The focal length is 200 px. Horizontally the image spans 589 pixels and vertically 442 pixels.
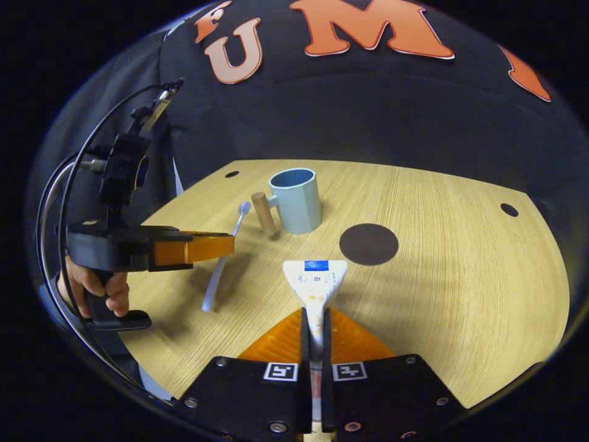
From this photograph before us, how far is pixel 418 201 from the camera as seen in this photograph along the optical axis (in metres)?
0.349

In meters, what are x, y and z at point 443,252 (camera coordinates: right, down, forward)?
(0.224, 0.053, 0.231)

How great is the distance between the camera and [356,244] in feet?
0.941

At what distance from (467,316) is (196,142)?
101.1 cm

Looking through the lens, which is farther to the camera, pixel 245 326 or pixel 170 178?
pixel 170 178

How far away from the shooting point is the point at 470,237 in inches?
9.25

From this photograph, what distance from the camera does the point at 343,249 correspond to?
0.284 meters

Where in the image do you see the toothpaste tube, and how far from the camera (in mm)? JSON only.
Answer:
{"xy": [314, 282], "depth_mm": 142}

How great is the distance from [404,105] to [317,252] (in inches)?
17.16

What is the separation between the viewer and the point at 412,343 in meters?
0.143

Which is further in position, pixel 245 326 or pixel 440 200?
pixel 440 200

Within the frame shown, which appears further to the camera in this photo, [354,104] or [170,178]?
[170,178]

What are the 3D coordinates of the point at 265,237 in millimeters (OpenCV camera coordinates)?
(-52, 34, 347)

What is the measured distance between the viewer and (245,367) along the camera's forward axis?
0.061m

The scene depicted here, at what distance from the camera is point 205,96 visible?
0.572m

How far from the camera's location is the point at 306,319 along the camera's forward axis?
0.382 feet

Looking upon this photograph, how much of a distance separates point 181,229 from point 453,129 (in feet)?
2.404
